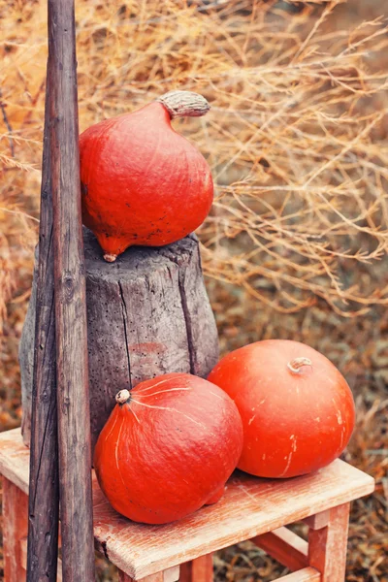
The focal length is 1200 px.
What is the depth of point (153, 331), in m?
1.522
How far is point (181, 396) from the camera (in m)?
1.422
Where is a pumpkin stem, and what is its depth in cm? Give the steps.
Position in the image: (184, 104)
Edges: (156, 100), (210, 108)
Apparent span = √((210 − 156)² + (108 − 100)²) = 55 px
Physical span ≈ 6.7 cm
Depth = focal length × physical span ÷ apparent span = 1200 × 6.7 ÷ 55 = 146.2 cm
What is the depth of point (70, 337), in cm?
140.1
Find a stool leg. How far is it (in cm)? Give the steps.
Position in the image: (331, 545)
Edges: (324, 581), (338, 505)
Apparent span = √((338 − 324)² + (581 − 505)²) = 77 px
Physical span ≈ 10.2 cm
Depth = focal length × physical span ÷ apparent span = 1200 × 10.2 ÷ 77 = 159.0 cm
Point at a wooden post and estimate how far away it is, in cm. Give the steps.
Position in the image: (43, 396)
Edges: (43, 578), (47, 85)
Apparent span = √((47 − 43)² + (578 − 85)²) = 493 px
Physical span ≈ 59.0 cm
Depth = focal length × physical span ÷ apparent span = 1200 × 59.0 ÷ 493 = 143.6 cm
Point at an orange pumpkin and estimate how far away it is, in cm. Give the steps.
Position in the image: (144, 177)
Edges: (113, 260), (175, 91)
Apparent span = √((175 − 113)² + (260 − 91)²) = 180 px
Physical span ≈ 22.0 cm
Depth = focal length × physical span ÷ apparent span = 1200 × 22.0 ÷ 180 = 146.7 cm
